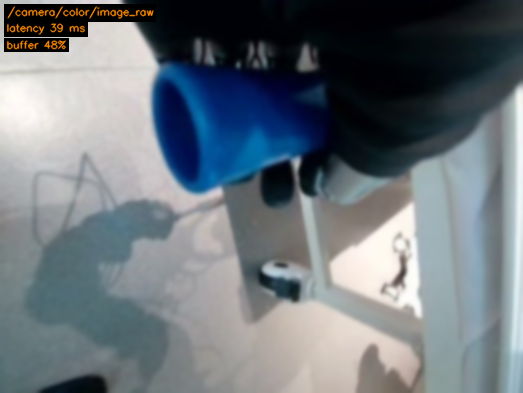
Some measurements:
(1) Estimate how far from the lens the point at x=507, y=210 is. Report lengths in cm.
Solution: 17.4 centimetres.
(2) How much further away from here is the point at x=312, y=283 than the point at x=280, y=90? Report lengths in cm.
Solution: 49.3 centimetres.
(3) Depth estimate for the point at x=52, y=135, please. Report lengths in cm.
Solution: 43.3 centimetres.
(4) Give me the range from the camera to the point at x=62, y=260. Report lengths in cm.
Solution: 45.3 centimetres.
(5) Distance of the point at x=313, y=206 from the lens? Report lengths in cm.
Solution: 52.7 centimetres.
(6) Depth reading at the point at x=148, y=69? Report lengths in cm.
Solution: 52.6 centimetres.
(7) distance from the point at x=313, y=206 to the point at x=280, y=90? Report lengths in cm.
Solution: 45.7 centimetres.
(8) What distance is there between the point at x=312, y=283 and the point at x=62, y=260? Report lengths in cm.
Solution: 48.5 centimetres.
